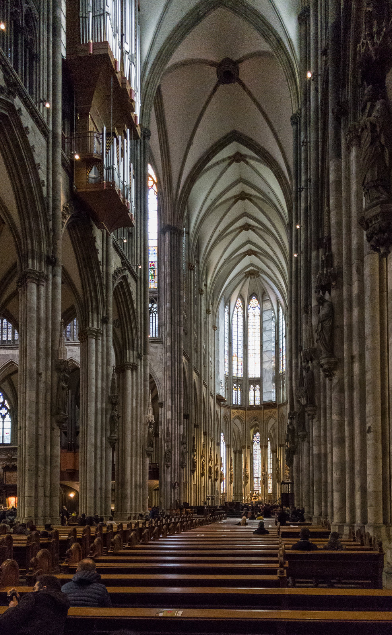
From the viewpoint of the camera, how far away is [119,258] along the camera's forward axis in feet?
91.1

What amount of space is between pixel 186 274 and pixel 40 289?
27200 millimetres

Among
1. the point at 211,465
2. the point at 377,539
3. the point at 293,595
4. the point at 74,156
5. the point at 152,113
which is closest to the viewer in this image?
the point at 293,595

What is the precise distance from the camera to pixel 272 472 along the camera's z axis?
62844 mm

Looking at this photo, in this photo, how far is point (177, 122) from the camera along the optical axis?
125ft

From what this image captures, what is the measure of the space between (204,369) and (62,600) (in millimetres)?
48888

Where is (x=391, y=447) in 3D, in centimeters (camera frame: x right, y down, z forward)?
(290, 194, 1058)

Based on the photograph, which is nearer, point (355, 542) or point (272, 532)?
point (355, 542)

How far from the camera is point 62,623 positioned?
13.8ft

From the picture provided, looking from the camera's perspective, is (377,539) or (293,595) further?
(377,539)

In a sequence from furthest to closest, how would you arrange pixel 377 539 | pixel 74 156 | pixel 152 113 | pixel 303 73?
pixel 152 113 > pixel 303 73 > pixel 74 156 > pixel 377 539

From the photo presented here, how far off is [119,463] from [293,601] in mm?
23995

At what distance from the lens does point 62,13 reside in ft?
67.8

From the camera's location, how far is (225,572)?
7.46m

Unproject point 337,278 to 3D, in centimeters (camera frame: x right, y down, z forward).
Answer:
(279, -77, 1403)

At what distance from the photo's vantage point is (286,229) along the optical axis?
47.5 metres

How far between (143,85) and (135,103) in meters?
7.32

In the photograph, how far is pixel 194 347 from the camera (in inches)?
1914

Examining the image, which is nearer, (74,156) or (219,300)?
(74,156)

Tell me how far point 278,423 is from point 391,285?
54512 millimetres

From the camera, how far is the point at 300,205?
27.9 m

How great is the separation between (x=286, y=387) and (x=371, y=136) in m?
52.6

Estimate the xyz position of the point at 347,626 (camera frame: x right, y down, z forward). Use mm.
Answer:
(905, 1844, 4246)
